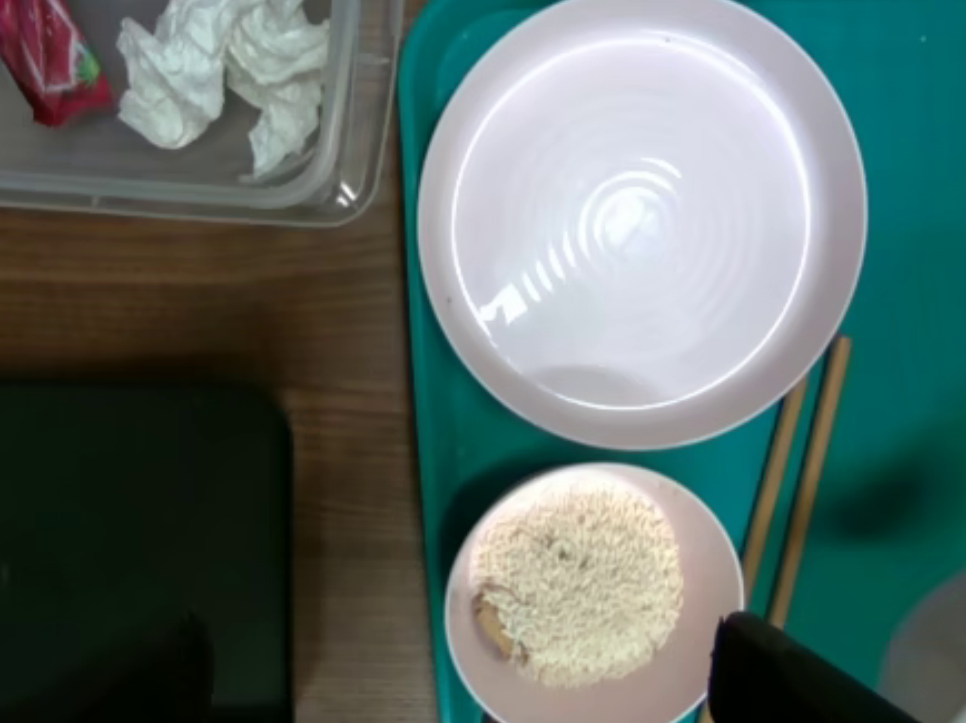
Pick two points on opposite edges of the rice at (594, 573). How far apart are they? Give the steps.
Real size: about 8.3 cm
Endpoints: (501, 620), (672, 535)
Size in pixels = sqrt((672 - 501)^2 + (620 - 535)^2) = 191 px
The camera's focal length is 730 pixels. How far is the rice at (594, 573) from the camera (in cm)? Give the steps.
Distance = focal length * real size / size in pixels = 730 * 8.3 / 191 = 31.7 cm
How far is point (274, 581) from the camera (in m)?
0.321
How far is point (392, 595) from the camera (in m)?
0.328
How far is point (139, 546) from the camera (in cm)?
31.2
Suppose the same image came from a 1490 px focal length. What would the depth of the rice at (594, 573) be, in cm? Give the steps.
Distance = focal length * real size / size in pixels = 1490 * 8.3 / 191 = 64.7 cm
